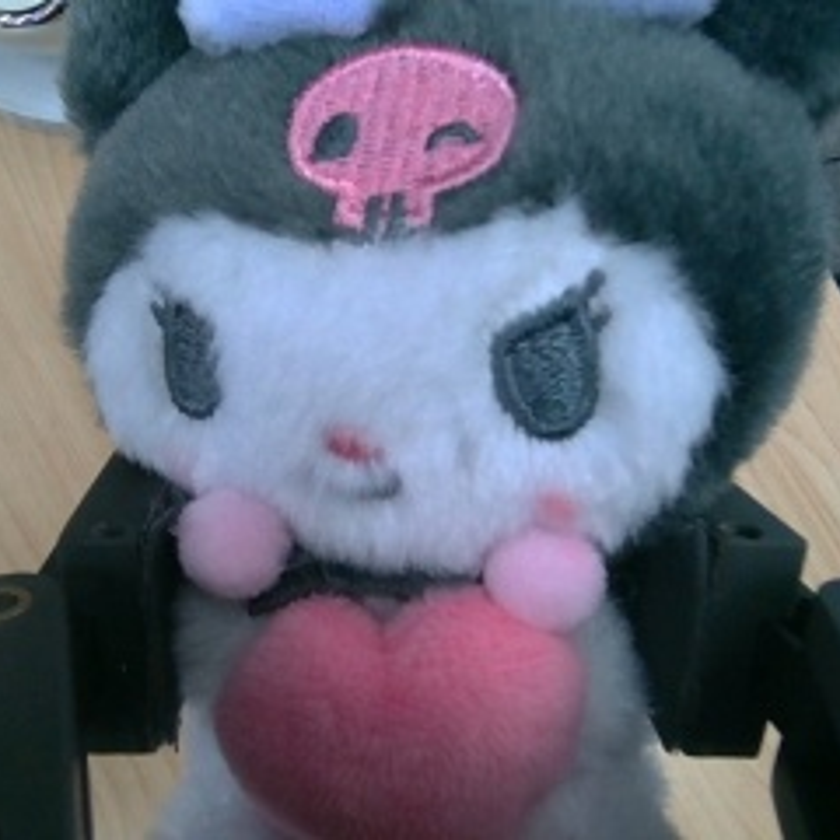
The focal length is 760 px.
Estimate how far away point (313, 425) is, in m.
0.071
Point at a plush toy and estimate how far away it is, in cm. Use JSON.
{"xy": [446, 239], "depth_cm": 6.6}
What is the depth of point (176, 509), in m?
0.080
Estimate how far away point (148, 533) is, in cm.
7.6
